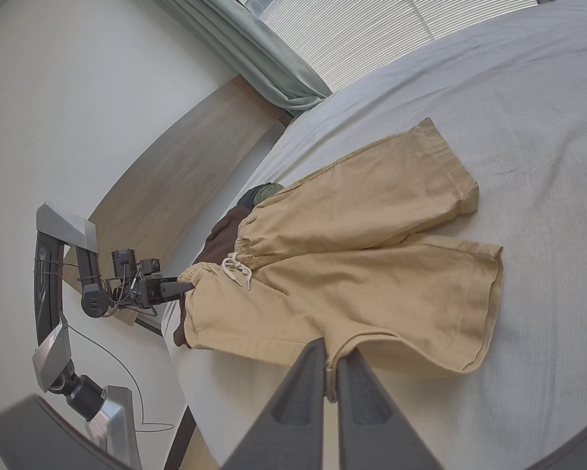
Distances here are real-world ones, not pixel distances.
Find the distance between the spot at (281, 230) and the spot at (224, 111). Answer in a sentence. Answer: From the spot at (281, 230) to the spot at (224, 111) it is 106.5 cm.
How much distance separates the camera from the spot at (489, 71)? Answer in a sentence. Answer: The distance from the camera to the spot at (489, 71) is 24.4 cm.
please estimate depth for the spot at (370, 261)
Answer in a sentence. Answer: The z-distance from the camera to the spot at (370, 261) is 22.5 cm.
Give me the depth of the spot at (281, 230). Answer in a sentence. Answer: Seen from the camera, the spot at (281, 230) lies at a depth of 39.6 cm.
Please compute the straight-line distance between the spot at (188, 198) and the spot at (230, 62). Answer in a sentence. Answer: The spot at (188, 198) and the spot at (230, 62) are 87.8 cm apart.
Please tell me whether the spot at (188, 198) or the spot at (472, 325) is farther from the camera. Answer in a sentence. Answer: Of the two, the spot at (188, 198) and the spot at (472, 325), the farther is the spot at (188, 198).
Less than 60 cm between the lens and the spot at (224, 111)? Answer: Nope
